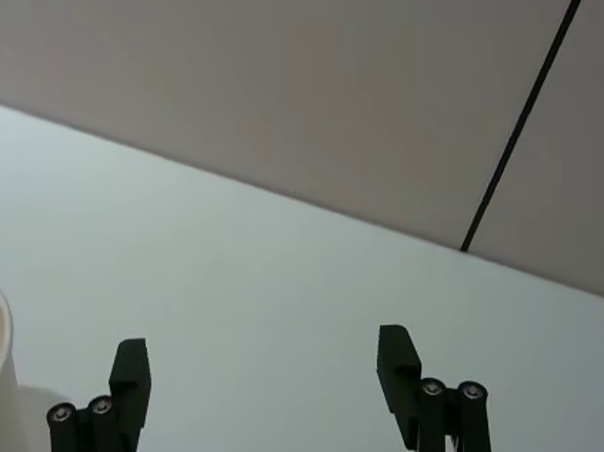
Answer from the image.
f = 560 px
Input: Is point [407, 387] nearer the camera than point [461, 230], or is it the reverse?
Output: Point [407, 387].
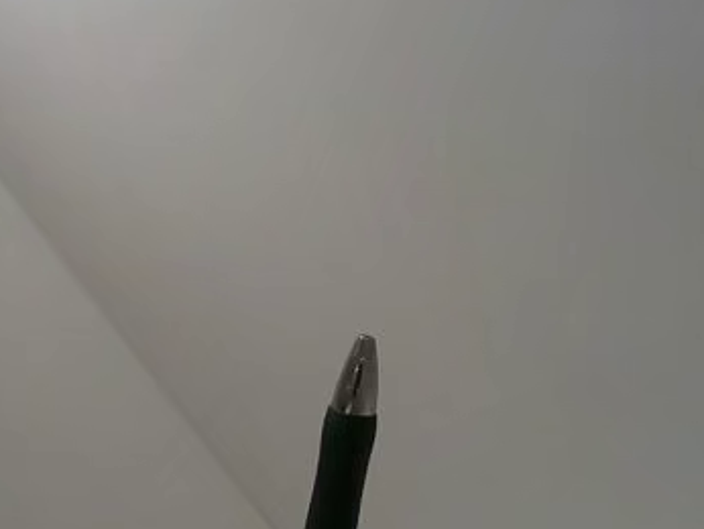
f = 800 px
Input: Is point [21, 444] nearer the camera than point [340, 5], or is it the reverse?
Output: Point [340, 5].
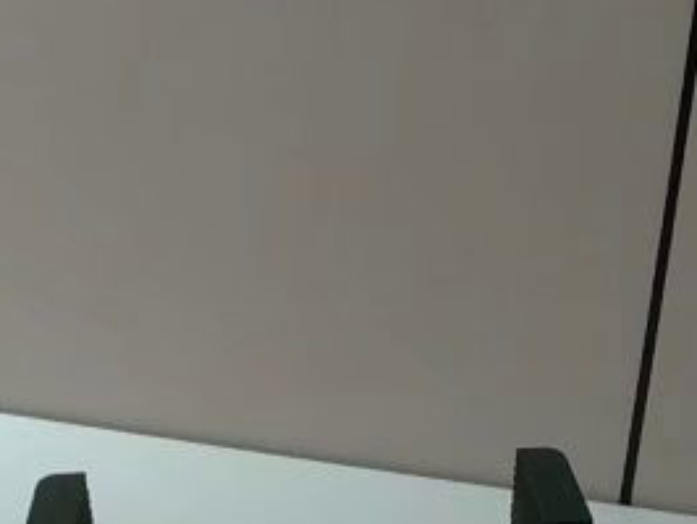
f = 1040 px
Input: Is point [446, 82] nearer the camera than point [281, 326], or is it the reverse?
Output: Point [446, 82].
